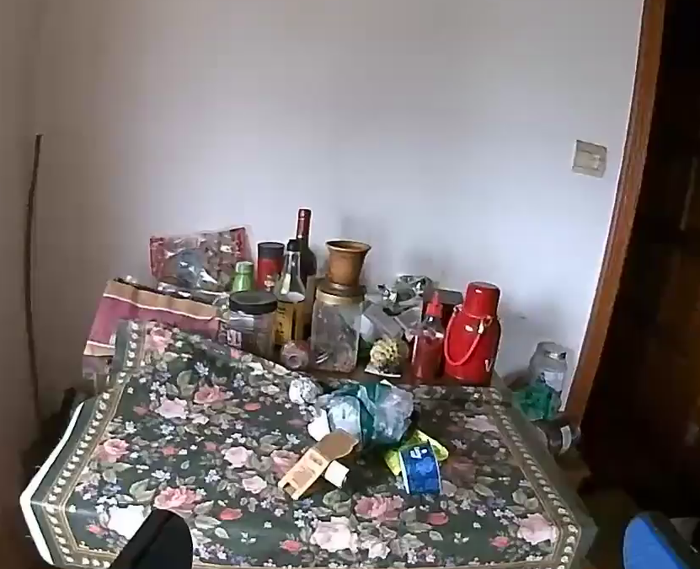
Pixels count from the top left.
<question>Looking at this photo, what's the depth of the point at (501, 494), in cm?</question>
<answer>Approx. 64.1 cm</answer>
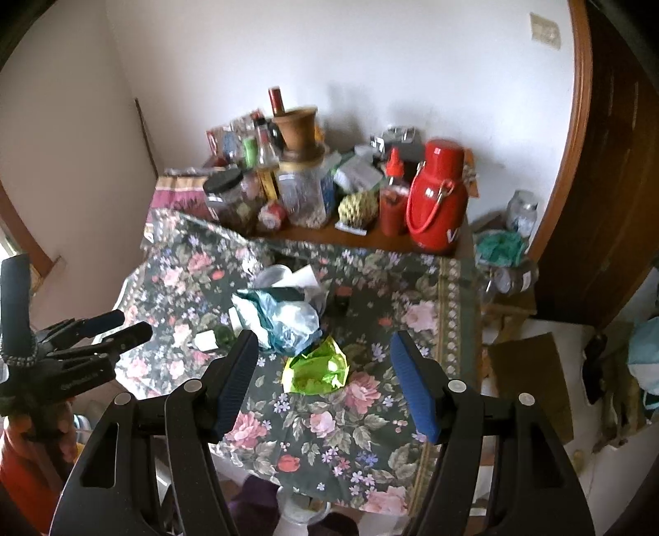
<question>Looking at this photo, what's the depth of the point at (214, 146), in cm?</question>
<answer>Approx. 75.4 cm</answer>
